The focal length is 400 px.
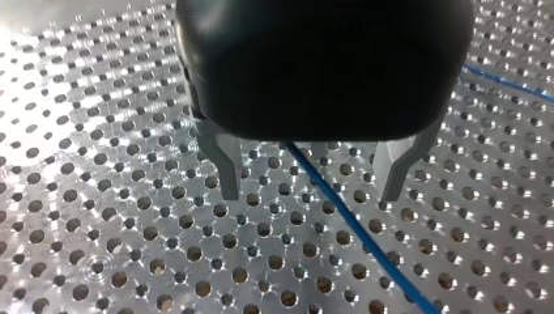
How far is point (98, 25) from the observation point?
313 mm

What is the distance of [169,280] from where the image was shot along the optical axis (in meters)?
0.211

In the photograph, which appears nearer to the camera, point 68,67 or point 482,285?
point 482,285

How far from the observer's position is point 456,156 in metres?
0.247

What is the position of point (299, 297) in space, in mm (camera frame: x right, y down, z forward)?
(9, 66, 205)

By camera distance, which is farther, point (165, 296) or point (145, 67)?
point (145, 67)

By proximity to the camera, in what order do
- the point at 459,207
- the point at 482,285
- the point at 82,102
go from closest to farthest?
1. the point at 482,285
2. the point at 459,207
3. the point at 82,102

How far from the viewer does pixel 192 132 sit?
262mm

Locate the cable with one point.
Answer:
(353, 226)

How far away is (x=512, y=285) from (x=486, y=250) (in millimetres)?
21

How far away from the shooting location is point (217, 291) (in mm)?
207

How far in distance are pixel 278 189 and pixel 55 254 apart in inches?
5.07

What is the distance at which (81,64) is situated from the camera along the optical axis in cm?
29.2

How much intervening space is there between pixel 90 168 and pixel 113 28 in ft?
0.422

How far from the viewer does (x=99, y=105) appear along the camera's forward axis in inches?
10.71

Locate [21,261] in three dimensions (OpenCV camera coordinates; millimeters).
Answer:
(-142, 50, 217)

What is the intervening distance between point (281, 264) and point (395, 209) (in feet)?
0.239

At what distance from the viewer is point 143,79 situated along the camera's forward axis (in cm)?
28.5
